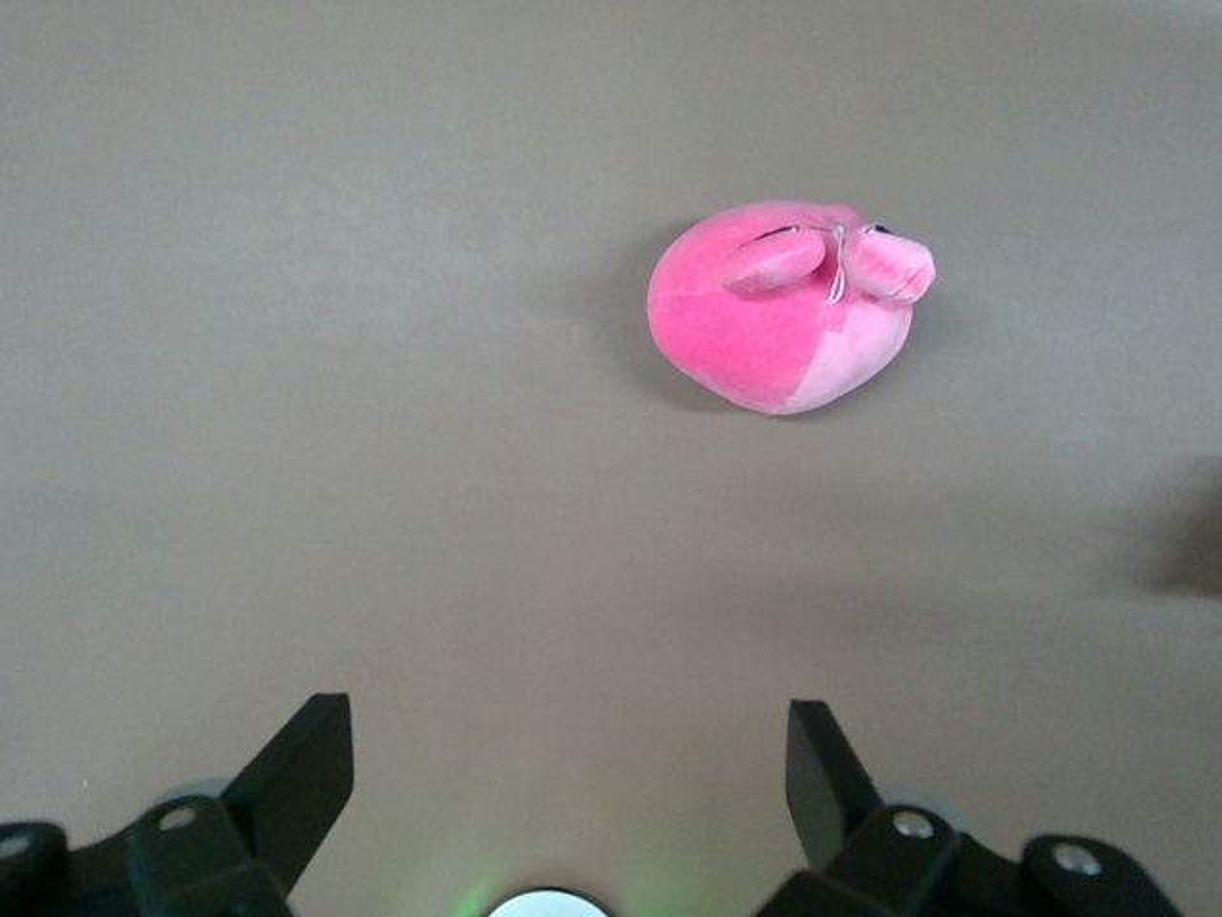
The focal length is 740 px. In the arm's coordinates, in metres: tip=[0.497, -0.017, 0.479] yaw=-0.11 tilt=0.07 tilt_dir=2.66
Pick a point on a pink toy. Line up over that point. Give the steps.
Pink toy: pixel (783, 300)
Where the gripper would land: (642, 505)
Offset right in the picture ≈ 0.097 m
Offset up in the picture ≈ 0.143 m
Picture right, in the arm's axes = (cos(yaw), sin(yaw)) = (cos(-0.11), sin(-0.11)) = (0.994, -0.110)
Picture up, in the arm's axes = (-sin(yaw), cos(yaw)) = (0.110, 0.994)
Move = offset right * picture right + offset up * picture up = 0.097 * (0.994, -0.110) + 0.143 * (0.110, 0.994) = (0.112, 0.131) m
Goal = tip + move = (0.497, -0.017) + (0.112, 0.131) = (0.609, 0.114) m
Distance to move = sqrt(0.112^2 + 0.131^2) = 0.172 m
Lined up before moving (within 0.02 m)? 0.172 >= 0.02, so no
